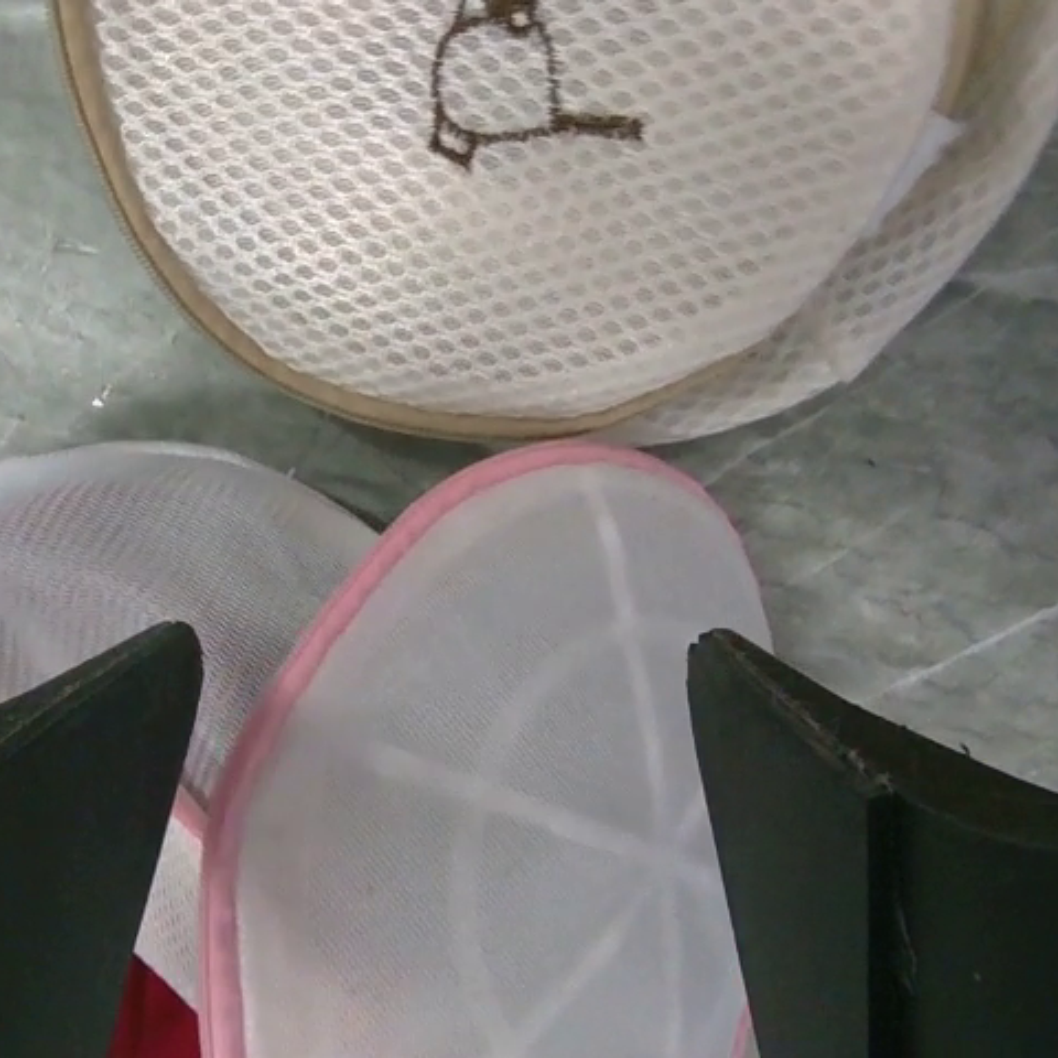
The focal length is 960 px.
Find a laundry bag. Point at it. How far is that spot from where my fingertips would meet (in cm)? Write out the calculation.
Where the fingertips would meet: at (443, 645), depth ≈ 14.9 cm
Laundry bag: at (523, 219), depth ≈ 17.7 cm
Ahead = object depth - fingertip depth = 17.7 - 14.9 = 2.8 cm
Right of the fingertips ≈ 1.4 cm
Down from the fingertips ≈ -7.5 cm
Distance = √(ahead² + right² + down²) = √(2.8² + 1.4² + (-7.5)²) = 8.1 cm
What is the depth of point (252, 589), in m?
0.184
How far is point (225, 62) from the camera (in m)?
0.174
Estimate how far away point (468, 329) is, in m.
0.185
